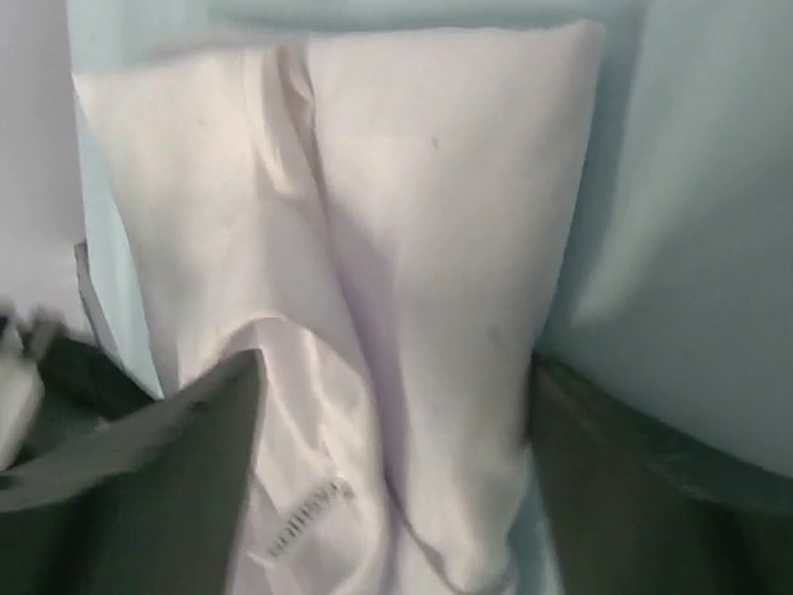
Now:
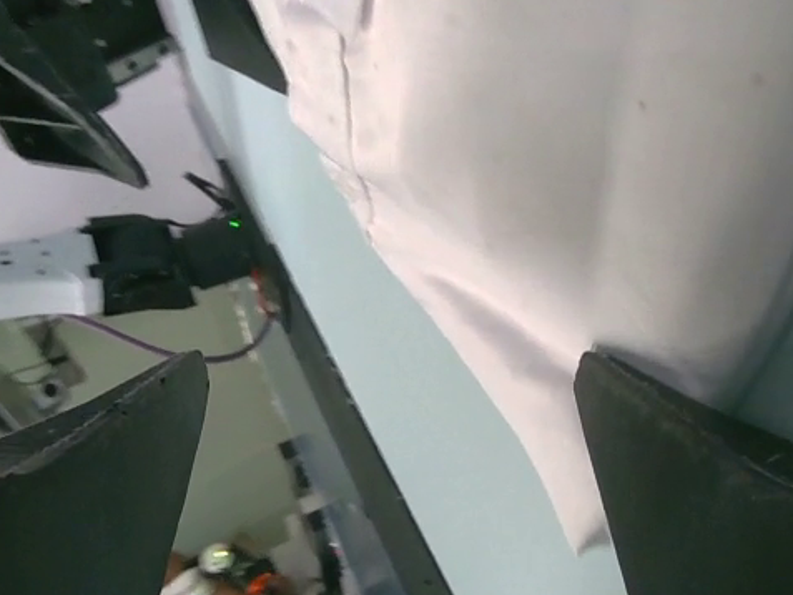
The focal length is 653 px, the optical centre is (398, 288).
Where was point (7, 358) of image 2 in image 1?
out of view
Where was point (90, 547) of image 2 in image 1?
on the gripper
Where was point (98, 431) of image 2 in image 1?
on the gripper
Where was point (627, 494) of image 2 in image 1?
on the gripper
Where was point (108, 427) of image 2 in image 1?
on the gripper
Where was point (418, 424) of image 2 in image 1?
out of view
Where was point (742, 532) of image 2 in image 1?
on the gripper
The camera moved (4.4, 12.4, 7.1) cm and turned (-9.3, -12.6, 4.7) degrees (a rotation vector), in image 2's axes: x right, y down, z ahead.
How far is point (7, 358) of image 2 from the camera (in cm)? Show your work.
Same point in image 1: out of view, so can't triangulate
Depth by eye ≈ 100.0 cm
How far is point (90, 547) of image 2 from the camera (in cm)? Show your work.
Same point in image 1: it moves with the camera, so can't triangulate
Depth by eye ≈ 9.4 cm
